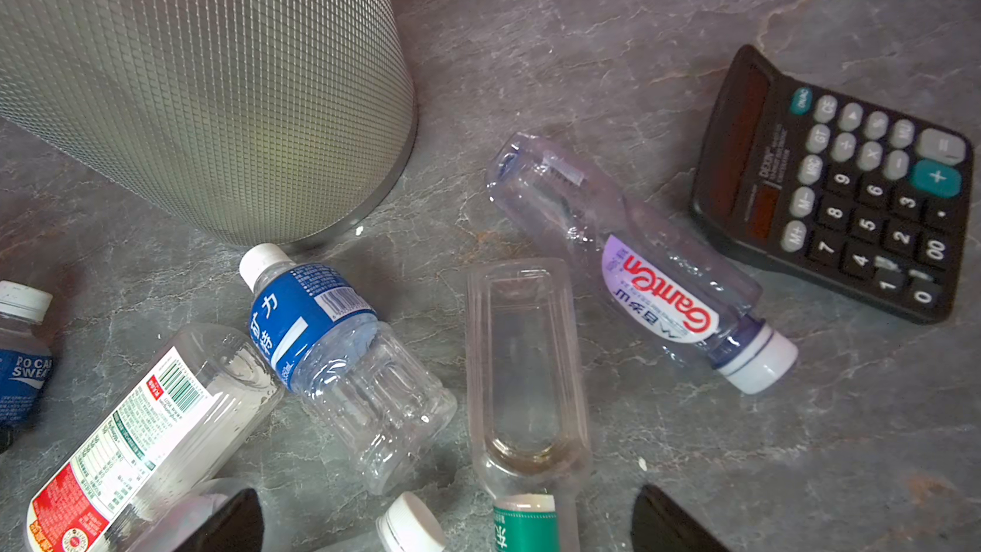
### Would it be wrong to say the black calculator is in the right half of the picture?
No

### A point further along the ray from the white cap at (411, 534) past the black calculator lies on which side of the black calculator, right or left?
Right

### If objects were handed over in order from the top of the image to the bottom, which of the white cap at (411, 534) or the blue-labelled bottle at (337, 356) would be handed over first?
The blue-labelled bottle

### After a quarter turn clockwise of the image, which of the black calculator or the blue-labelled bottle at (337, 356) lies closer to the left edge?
The blue-labelled bottle

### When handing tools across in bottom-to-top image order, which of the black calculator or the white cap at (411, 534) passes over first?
The white cap

